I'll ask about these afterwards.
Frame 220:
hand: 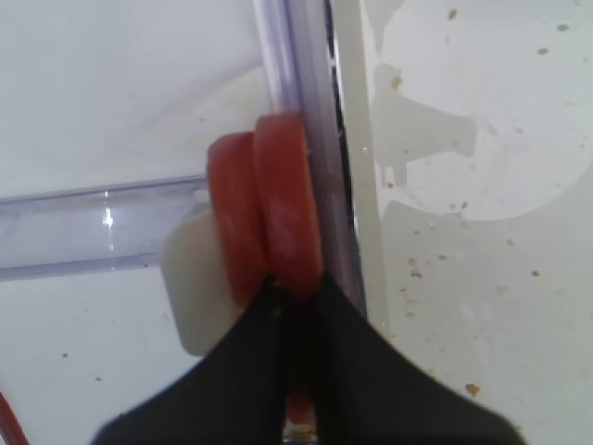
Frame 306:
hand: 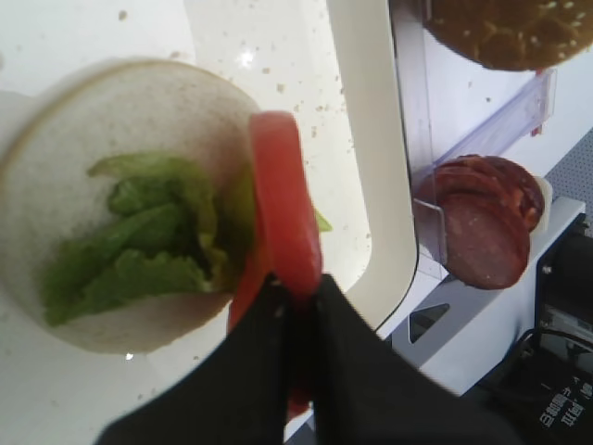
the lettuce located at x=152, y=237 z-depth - 12.9 cm.
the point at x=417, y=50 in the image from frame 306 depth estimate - 18.5 cm.
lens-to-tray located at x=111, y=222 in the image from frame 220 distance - 18.0 cm.
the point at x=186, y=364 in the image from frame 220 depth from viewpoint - 20.4 cm.
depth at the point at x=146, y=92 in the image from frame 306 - 13.1 cm.
